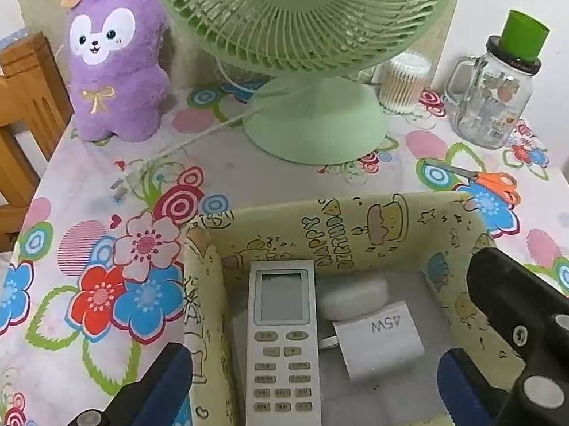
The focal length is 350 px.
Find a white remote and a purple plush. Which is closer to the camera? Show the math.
White remote: pixel (284, 388), depth ≈ 19.5 cm
Purple plush: pixel (118, 25), depth ≈ 27.9 cm
Compare the depths: 19.5 < 27.9
Closer: white remote
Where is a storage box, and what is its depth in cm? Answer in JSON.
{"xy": [427, 232], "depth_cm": 25.8}
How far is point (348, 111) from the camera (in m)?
0.396
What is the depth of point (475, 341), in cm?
23.0
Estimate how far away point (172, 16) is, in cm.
21.9
